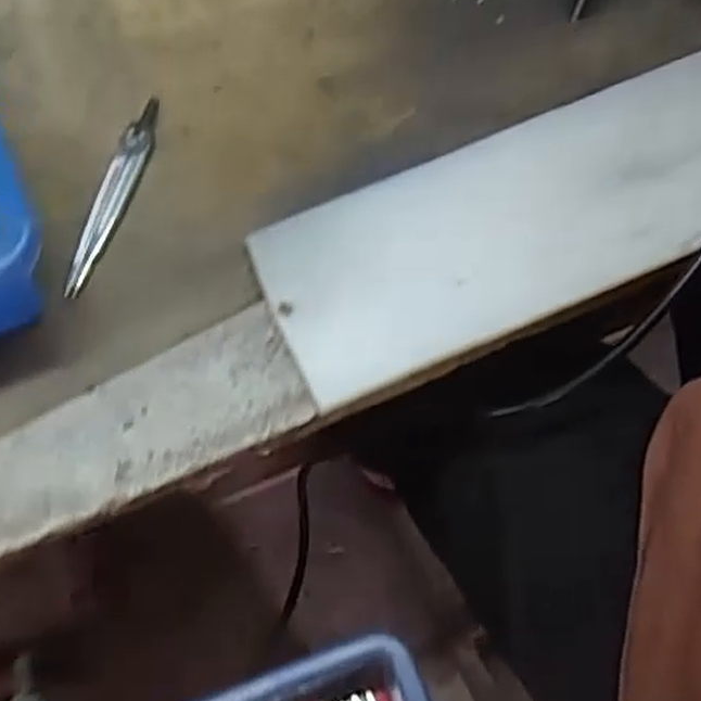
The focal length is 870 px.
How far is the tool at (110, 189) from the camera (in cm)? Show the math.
Edges: (157, 99), (69, 301)
True span across the line of sight ≈ 10.7 cm
Apparent span = √((157 − 69)² + (301 − 99)²) = 220 px
Distance = focal length × true span ÷ apparent span = 870 × 10.7 ÷ 220 = 42.3 cm
